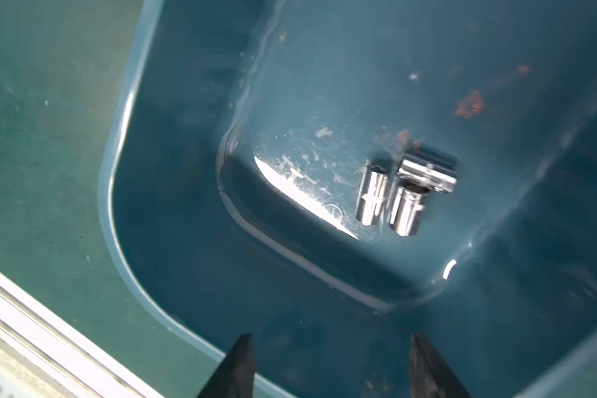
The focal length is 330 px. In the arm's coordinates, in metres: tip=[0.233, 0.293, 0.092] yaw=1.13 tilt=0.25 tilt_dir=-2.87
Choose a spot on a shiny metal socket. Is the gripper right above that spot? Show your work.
Shiny metal socket: at (371, 198)
Where the gripper would land: (349, 237)
Gap right in the picture ≈ 0.010 m
Gap up in the picture ≈ 0.023 m
Picture right, in the arm's axes = (cos(yaw), sin(yaw)) = (cos(1.13), sin(1.13)) = (0.427, 0.904)
Picture up, in the arm's axes = (-sin(yaw), cos(yaw)) = (-0.904, 0.427)
Move = gap right · picture right + gap up · picture up = 0.010 · (0.427, 0.904) + 0.023 · (-0.904, 0.427) = (-0.017, 0.019) m
New position = tip + move = (0.233, 0.293) + (-0.017, 0.019) = (0.216, 0.312) m
Distance to move = √((-0.017)² + 0.019²) = 0.025 m
Lined up (within 0.02 m)? 0.025 ≥ 0.02, so no
